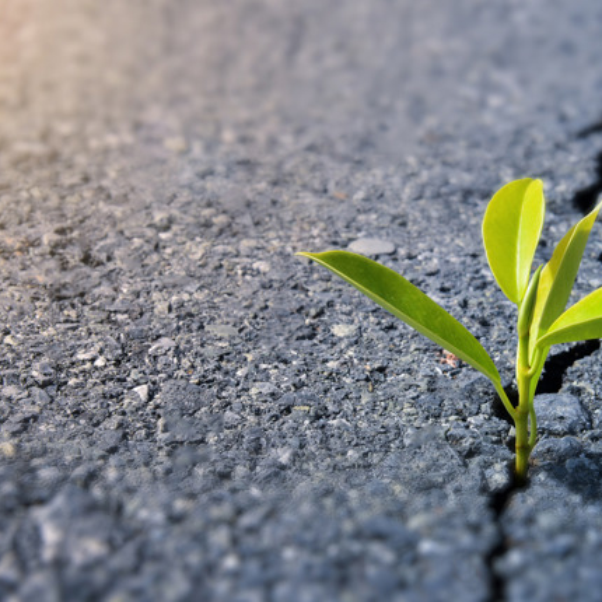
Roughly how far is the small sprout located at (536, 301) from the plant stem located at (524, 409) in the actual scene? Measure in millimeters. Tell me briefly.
Just about 24 millimeters.
